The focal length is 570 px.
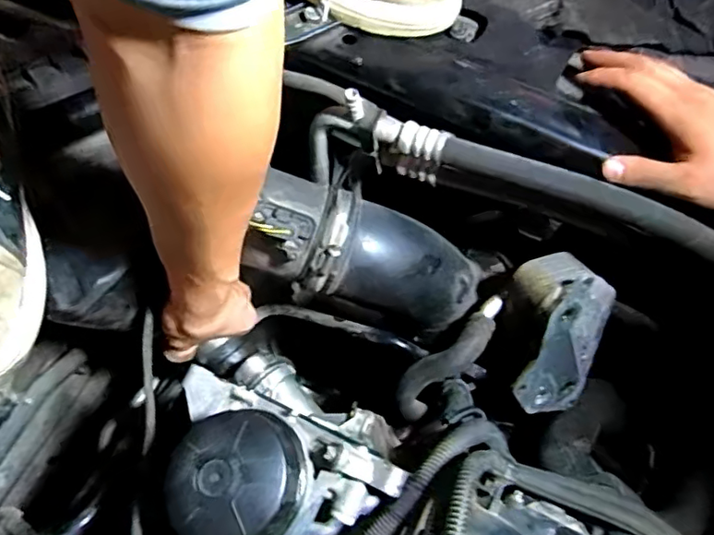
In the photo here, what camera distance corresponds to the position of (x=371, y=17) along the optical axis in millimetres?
495

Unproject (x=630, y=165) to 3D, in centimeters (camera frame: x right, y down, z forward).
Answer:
(21.2, -7.9, 43.0)

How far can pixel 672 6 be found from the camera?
1.805ft

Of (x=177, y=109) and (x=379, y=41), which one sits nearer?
(x=177, y=109)

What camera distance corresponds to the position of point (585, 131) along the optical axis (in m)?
0.470

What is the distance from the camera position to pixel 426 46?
20.33 inches

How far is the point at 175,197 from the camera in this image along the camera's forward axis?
0.977 ft

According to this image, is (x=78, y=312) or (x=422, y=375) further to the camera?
(x=422, y=375)

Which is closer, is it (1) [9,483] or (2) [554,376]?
(2) [554,376]

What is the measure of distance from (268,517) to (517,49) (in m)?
0.440

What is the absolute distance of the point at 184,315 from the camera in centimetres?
43.0

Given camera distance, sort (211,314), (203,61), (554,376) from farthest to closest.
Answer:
(554,376) > (211,314) > (203,61)

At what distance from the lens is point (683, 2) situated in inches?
21.55

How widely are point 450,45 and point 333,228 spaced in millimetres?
207

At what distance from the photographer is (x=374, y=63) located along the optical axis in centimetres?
50.4

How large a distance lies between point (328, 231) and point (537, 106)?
0.211 meters

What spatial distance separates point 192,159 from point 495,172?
0.293 metres

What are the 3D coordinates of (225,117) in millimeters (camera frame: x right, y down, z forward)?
(-54, -62, 243)

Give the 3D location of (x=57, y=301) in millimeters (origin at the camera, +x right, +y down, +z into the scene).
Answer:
(-212, 24, 426)

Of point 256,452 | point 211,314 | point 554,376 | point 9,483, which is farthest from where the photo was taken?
point 9,483

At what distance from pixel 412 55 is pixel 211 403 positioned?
0.338m

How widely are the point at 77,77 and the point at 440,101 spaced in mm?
298

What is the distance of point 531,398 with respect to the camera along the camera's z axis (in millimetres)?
512
